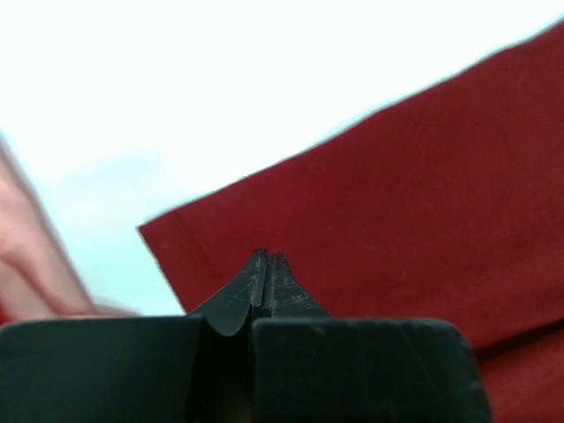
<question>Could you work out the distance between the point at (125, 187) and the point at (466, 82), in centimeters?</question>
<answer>~17.2 centimeters</answer>
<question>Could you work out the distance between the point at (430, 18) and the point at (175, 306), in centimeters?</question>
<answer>~18.8 centimeters</answer>
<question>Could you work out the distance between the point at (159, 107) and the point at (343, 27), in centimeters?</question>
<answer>~9.4 centimeters</answer>
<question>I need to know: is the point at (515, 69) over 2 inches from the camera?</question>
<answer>yes</answer>
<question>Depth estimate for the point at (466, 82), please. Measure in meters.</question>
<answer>~0.147 meters</answer>
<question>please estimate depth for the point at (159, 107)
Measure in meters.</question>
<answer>~0.169 meters</answer>
